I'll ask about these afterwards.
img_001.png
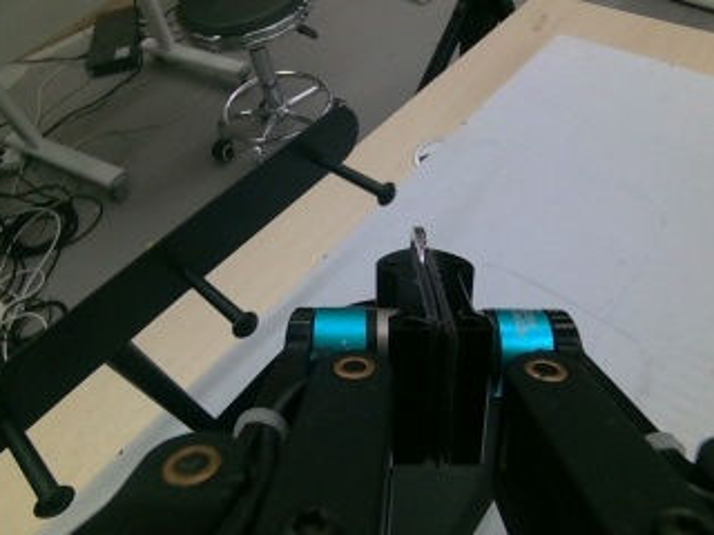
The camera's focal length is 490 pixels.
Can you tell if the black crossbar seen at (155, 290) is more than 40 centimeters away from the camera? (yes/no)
no
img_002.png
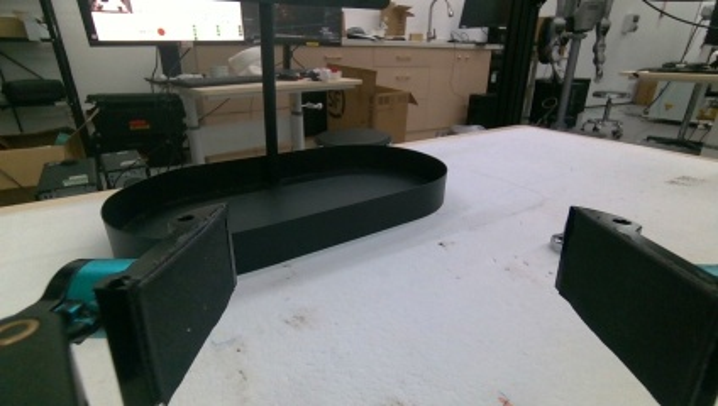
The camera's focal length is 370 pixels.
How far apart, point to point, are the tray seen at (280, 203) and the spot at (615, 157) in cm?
46.8 centimeters
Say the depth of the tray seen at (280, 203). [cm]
34.5 centimeters
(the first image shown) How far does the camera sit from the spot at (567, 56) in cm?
51.5 centimeters
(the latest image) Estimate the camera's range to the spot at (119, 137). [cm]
238.1 centimeters
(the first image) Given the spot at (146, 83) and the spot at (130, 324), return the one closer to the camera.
the spot at (130, 324)
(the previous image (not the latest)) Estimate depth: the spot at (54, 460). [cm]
33.6 centimeters
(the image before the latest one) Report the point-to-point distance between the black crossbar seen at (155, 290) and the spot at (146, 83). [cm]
194.5 centimeters
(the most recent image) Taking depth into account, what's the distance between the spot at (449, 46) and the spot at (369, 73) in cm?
118.9 centimeters
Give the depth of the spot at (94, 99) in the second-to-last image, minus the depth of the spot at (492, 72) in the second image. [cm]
-161.1 centimeters
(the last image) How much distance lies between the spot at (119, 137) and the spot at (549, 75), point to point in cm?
361.6 centimeters
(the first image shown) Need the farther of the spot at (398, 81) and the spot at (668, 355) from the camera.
the spot at (398, 81)
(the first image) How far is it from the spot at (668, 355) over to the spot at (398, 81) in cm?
146.9 centimeters
